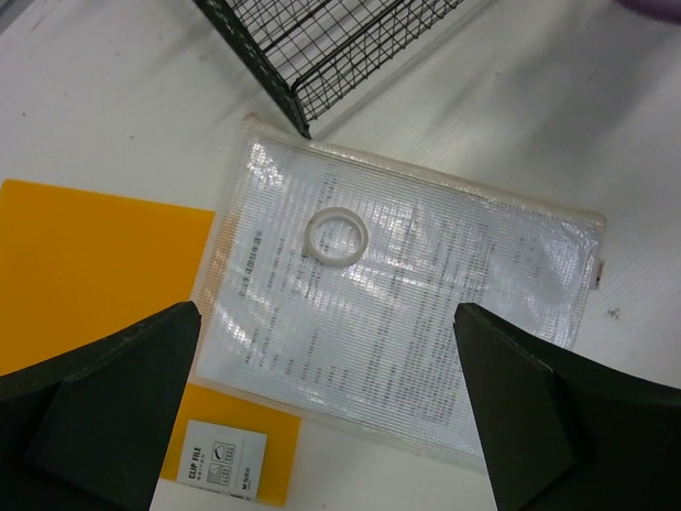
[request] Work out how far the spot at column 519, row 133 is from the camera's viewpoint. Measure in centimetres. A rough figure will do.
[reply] Approx. 37 cm
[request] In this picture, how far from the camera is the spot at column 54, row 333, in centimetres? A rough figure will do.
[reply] Approx. 38 cm
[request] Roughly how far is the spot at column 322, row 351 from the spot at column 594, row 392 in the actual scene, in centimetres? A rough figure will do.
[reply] Approx. 31 cm
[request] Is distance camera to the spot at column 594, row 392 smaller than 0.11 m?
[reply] Yes
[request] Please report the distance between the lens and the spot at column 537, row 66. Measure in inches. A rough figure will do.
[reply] Approx. 15 in
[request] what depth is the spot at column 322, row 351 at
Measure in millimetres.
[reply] Approx. 368 mm
